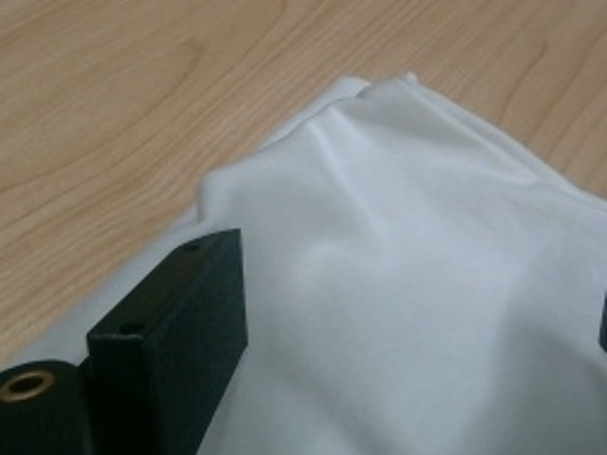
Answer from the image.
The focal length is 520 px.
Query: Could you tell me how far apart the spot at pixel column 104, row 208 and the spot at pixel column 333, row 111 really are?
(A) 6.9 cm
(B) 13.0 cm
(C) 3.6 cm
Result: (A)
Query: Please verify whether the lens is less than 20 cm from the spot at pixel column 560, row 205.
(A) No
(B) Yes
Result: (B)
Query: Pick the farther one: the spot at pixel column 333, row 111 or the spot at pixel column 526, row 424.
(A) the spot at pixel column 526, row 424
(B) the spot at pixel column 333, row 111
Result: (B)
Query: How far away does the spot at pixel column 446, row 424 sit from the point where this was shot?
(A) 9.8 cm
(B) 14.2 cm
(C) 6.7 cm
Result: (A)
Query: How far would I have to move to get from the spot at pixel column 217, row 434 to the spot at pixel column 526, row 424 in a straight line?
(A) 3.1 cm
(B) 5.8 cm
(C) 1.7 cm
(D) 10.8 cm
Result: (B)
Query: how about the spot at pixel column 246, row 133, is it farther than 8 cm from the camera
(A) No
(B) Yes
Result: (B)
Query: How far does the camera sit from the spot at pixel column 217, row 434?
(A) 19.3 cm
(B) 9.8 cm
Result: (B)
